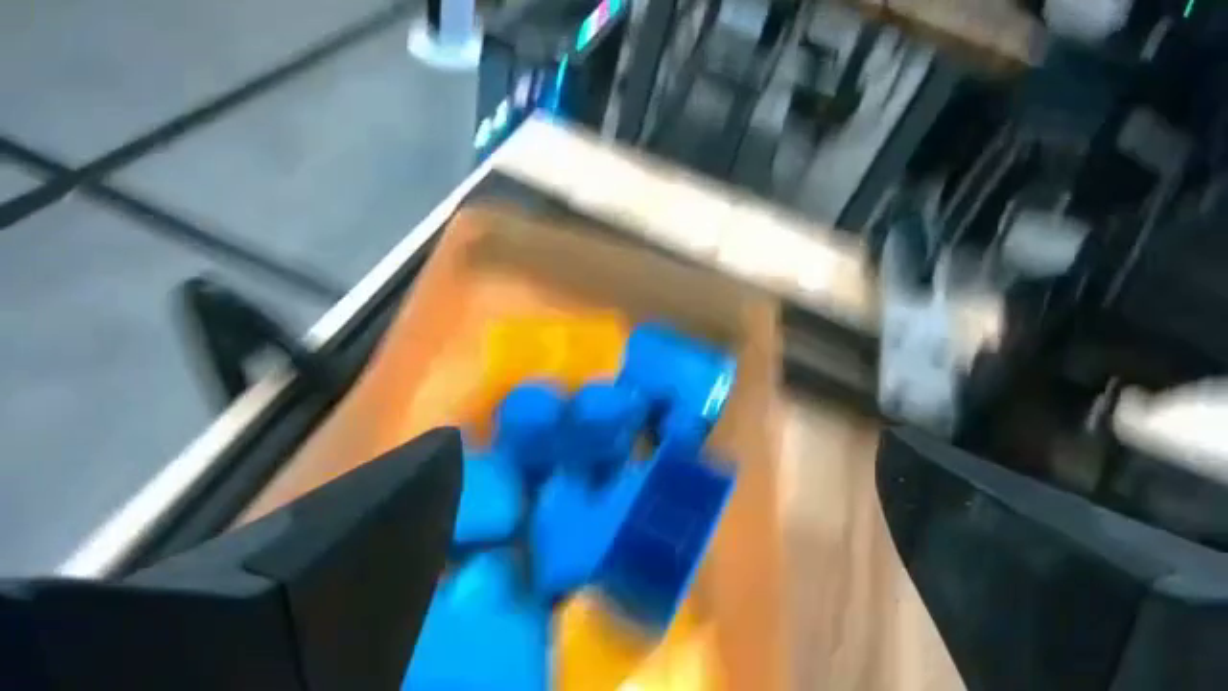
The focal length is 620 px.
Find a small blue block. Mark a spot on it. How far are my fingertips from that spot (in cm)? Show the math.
Where the fingertips would meet: pixel (675, 459), depth ~ 11.0 cm
Small blue block: pixel (530, 409), depth ~ 27.2 cm
Ahead = object depth - fingertip depth = 27.2 - 11.0 = 16.2 cm
Right of the fingertips ~ -4.8 cm
Down from the fingertips ~ 0.7 cm
Straight-line distance = sqrt(ahead**2 + right**2 + down**2) = sqrt(16.2**2 + (-4.8)**2 + 0.7**2) = 16.9 cm
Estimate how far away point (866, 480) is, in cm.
36.9
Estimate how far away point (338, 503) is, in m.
0.075
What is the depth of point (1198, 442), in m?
0.431
